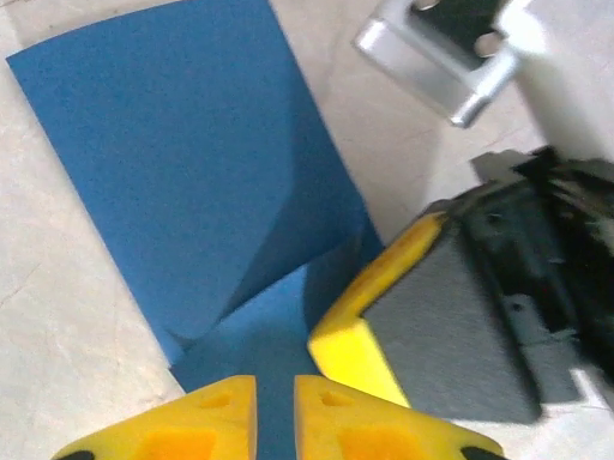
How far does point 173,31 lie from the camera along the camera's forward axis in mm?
159

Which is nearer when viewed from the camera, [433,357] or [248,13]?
[433,357]

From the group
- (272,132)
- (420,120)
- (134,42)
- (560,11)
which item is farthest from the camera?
(560,11)

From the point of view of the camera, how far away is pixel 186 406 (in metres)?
0.076

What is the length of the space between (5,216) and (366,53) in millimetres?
112

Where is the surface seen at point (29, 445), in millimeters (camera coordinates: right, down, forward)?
(-76, 59, 124)

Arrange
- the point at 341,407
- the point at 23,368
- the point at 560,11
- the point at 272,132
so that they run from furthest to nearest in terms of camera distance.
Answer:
the point at 560,11 → the point at 272,132 → the point at 23,368 → the point at 341,407

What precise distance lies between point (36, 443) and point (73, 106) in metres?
0.099

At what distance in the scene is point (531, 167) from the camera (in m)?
0.147

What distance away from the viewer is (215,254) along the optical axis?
0.157 m

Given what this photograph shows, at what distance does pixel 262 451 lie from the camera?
157 millimetres

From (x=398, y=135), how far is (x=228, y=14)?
0.086 meters

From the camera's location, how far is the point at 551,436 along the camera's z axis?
9.06 inches

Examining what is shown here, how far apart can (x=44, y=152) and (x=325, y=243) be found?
10.1cm

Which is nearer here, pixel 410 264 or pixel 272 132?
pixel 410 264

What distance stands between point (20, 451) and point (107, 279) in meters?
0.051

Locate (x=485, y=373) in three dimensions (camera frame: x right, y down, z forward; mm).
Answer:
(49, 39, 133)

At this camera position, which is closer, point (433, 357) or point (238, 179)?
point (433, 357)

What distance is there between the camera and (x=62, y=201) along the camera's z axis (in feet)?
0.443

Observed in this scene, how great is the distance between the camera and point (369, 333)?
138 millimetres

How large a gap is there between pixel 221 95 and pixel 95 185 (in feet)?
0.179

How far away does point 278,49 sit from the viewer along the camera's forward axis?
0.588 ft

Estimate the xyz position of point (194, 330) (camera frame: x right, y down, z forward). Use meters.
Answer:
(-0.036, 0.032, 0.151)
